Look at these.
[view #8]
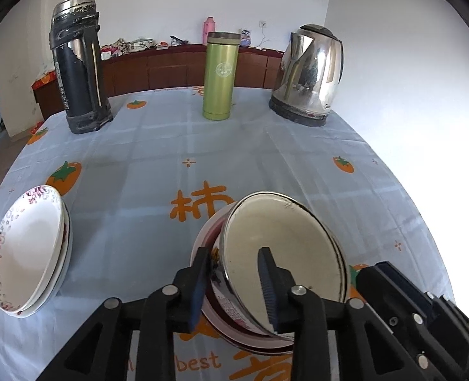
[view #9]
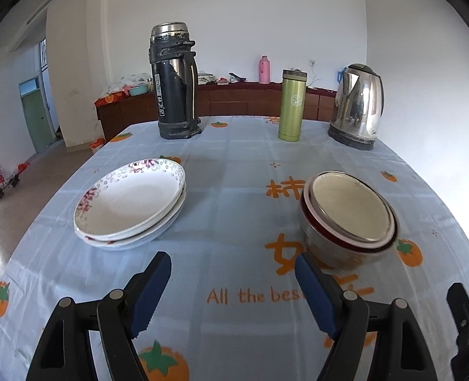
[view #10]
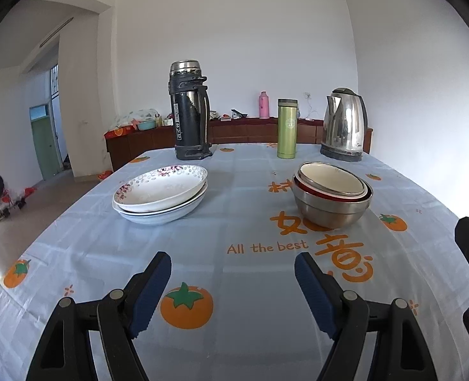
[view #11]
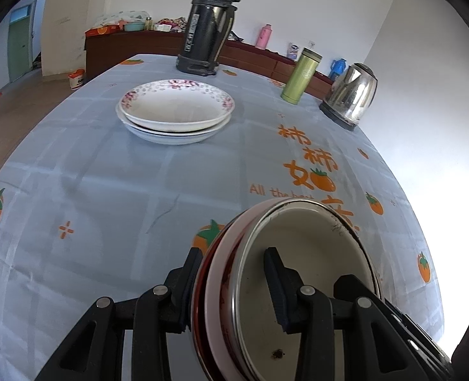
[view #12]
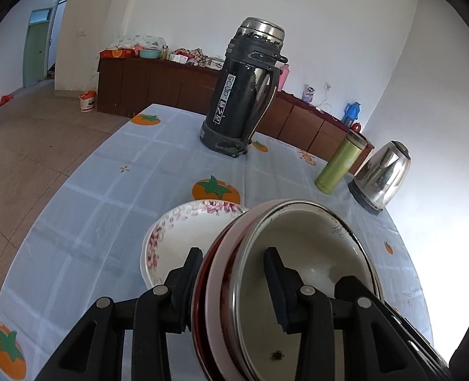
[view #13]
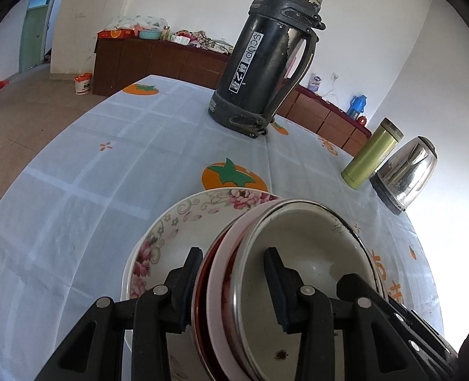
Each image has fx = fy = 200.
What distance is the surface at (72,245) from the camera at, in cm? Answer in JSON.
{"value_cm": 12}

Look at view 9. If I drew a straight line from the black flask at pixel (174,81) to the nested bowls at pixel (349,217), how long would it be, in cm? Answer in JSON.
{"value_cm": 48}

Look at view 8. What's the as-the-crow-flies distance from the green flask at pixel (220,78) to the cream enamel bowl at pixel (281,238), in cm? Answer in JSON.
{"value_cm": 31}

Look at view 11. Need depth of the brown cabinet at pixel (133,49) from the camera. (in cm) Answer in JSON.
{"value_cm": 163}

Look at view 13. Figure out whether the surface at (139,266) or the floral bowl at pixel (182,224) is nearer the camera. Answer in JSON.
{"value": "surface at (139,266)"}

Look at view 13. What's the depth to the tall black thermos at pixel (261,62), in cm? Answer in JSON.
{"value_cm": 27}

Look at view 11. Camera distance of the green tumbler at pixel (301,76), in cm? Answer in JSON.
{"value_cm": 49}

